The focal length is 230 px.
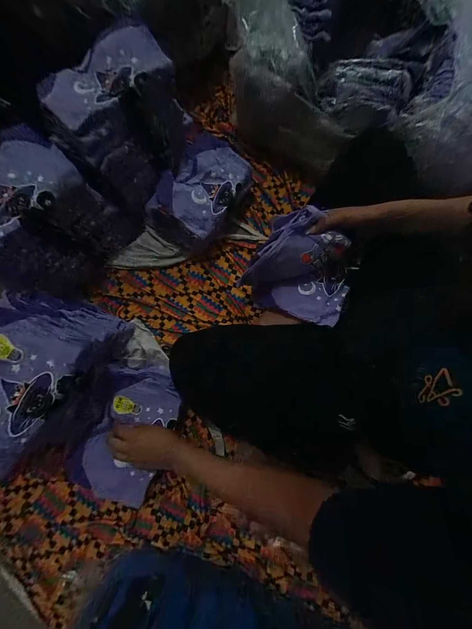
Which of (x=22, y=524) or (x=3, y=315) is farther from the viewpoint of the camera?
(x=22, y=524)

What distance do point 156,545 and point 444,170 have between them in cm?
95.2

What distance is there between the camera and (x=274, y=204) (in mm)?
617

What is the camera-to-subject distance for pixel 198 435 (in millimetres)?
489

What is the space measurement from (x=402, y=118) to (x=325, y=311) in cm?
40.7

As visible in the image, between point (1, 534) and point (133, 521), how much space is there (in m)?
0.264

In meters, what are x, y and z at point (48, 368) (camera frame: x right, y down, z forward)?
(-0.289, 0.084, 0.362)

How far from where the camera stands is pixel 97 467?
43.9 centimetres

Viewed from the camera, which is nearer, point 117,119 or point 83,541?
point 117,119

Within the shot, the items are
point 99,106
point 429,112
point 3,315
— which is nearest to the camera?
point 3,315

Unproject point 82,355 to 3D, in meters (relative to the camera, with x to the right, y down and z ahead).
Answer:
(-0.247, 0.066, 0.377)

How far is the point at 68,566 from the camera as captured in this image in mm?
466

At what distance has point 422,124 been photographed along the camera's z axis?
0.455 m

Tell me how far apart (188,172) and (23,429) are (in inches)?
21.52

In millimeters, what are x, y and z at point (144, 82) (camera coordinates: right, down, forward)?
(-159, -402, 406)

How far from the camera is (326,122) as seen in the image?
19.87 inches

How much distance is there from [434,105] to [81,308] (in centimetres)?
79.8

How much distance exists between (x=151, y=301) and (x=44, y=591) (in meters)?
0.605

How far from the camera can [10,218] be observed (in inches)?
15.03

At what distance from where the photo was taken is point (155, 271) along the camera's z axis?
578mm

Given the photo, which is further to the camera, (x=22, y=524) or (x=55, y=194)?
(x=22, y=524)

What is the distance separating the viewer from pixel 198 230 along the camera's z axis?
49.9 centimetres

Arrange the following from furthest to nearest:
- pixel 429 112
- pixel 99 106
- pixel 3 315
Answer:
1. pixel 429 112
2. pixel 99 106
3. pixel 3 315
